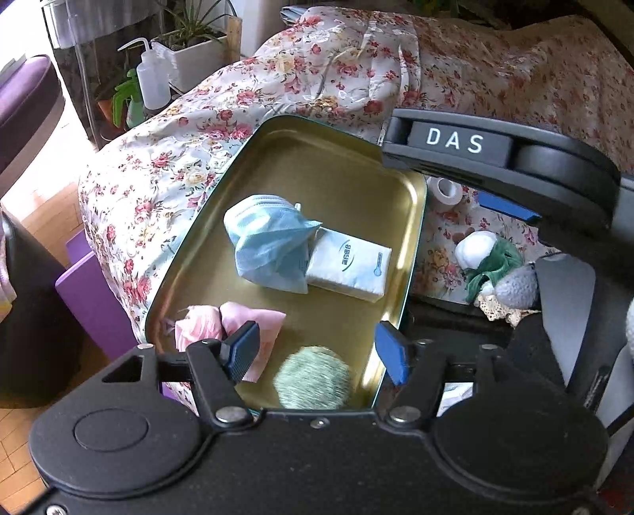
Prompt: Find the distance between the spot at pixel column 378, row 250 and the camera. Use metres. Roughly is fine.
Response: 0.28

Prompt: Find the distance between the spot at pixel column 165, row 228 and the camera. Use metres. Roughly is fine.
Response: 0.27

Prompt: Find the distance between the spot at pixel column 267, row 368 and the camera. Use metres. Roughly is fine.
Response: 0.24

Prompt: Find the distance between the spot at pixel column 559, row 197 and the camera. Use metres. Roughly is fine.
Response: 0.05

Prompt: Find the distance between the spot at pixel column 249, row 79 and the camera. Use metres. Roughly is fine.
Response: 0.35

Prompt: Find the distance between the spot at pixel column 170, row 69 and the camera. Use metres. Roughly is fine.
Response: 0.44

